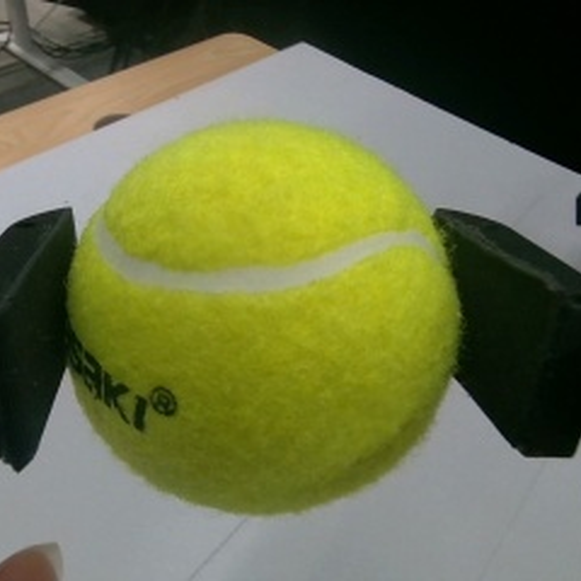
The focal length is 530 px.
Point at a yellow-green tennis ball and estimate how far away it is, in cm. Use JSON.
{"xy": [265, 308], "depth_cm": 7.6}
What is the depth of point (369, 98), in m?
0.53
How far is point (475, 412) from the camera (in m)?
0.30
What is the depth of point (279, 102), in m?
0.50
